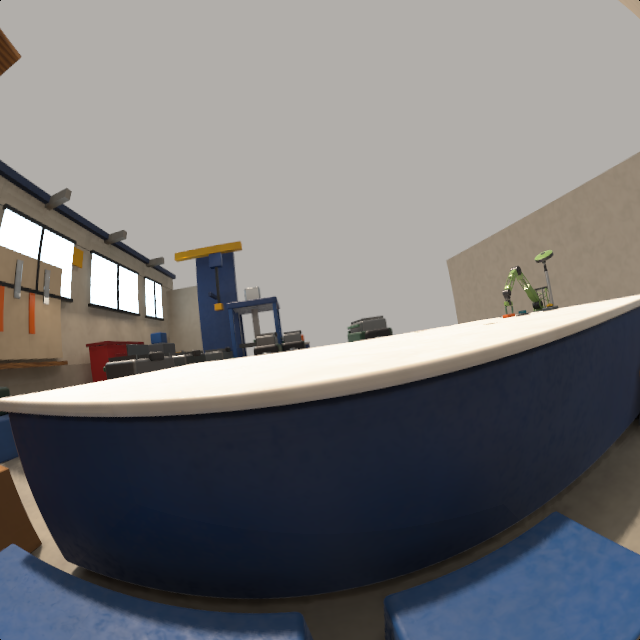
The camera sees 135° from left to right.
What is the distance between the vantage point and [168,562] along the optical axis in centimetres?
58.1

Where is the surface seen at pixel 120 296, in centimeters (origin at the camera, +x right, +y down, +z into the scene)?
(-574.9, -67.7, 636.8)

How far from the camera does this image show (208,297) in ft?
28.77

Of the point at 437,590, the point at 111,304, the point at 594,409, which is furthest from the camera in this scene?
the point at 111,304

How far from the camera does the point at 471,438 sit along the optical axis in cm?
72.0

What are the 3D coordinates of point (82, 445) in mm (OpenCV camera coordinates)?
(-793, 419, 593)

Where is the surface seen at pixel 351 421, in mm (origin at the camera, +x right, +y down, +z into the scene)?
(84, 271, 691)

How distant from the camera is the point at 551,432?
29.84 inches

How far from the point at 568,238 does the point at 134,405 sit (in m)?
10.31

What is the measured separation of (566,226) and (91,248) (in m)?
13.86

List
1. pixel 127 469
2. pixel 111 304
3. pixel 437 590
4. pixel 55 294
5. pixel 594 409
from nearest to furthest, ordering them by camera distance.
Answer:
pixel 437 590, pixel 127 469, pixel 594 409, pixel 55 294, pixel 111 304

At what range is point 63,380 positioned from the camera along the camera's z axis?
3.77m

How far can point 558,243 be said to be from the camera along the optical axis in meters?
6.30

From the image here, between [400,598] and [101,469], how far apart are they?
967 millimetres

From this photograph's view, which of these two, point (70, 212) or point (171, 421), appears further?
point (70, 212)

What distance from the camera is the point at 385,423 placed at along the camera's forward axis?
0.70m

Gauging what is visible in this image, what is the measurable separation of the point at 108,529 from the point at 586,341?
83.35 inches

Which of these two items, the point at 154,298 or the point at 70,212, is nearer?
the point at 70,212

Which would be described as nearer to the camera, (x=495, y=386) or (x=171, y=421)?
(x=171, y=421)

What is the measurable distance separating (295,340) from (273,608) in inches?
268.42

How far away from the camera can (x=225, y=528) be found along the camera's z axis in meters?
0.62

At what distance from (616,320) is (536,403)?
2.979 ft

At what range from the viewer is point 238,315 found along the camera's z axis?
347.94 inches
